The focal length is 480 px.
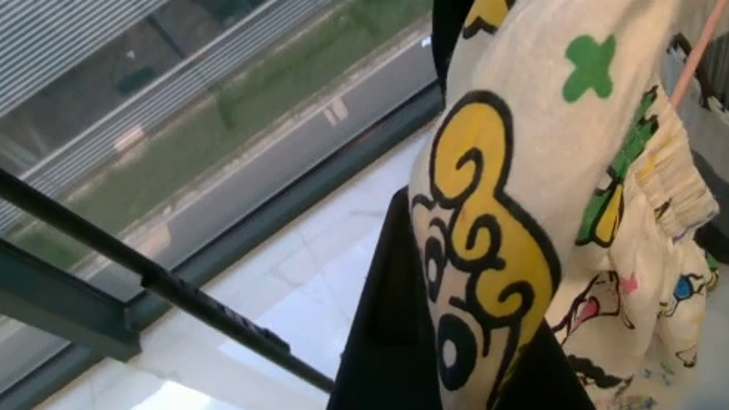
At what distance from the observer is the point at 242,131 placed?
4.841ft

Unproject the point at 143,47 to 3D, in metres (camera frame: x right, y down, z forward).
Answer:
(-0.544, -0.388, 1.210)

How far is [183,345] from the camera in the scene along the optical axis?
1.52m

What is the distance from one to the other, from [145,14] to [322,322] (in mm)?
899

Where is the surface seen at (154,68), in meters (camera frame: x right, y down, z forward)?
(-0.535, -0.348, 1.249)

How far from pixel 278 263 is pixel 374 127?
1.797ft

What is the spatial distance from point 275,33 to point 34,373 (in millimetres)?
1389

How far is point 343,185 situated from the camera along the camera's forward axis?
158.6cm

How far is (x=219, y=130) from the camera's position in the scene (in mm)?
1438

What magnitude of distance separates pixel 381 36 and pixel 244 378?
108.7 cm

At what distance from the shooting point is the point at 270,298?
1.46 metres

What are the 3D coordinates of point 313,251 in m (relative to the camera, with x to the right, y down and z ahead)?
(-0.156, 0.145, 1.488)

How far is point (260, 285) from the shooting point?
4.937ft

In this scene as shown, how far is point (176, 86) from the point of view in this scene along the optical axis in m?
1.30

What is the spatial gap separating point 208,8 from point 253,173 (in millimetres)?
538

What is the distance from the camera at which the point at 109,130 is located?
130.1cm

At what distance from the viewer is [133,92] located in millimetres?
1265

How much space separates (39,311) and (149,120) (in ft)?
1.92
